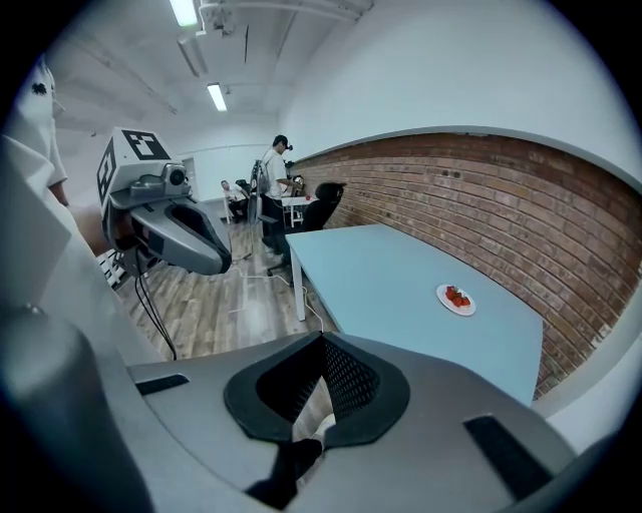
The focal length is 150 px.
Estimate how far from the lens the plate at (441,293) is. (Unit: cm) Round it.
44 centimetres.

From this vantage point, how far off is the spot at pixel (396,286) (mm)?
505 millimetres.

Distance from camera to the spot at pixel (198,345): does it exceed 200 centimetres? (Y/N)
N.

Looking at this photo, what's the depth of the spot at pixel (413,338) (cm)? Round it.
33 centimetres.

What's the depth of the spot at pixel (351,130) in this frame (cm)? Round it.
108 centimetres.

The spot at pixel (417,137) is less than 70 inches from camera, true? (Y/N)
Y.

